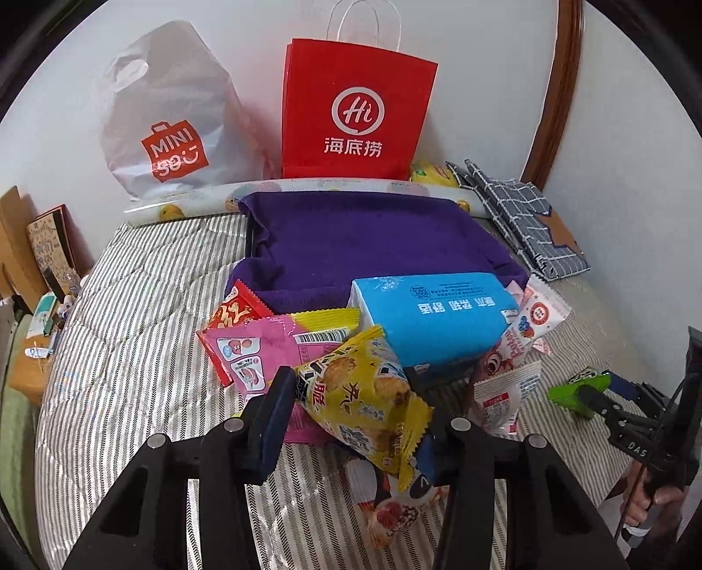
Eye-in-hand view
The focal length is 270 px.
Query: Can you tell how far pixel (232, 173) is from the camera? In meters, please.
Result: 0.346 meters
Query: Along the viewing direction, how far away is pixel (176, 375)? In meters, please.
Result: 0.188 meters
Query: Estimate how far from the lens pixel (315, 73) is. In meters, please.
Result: 0.282 meters
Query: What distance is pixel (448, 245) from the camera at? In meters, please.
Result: 0.370 meters
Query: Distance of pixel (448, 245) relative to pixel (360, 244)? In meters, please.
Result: 0.135 meters
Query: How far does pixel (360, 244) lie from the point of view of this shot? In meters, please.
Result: 0.339 meters
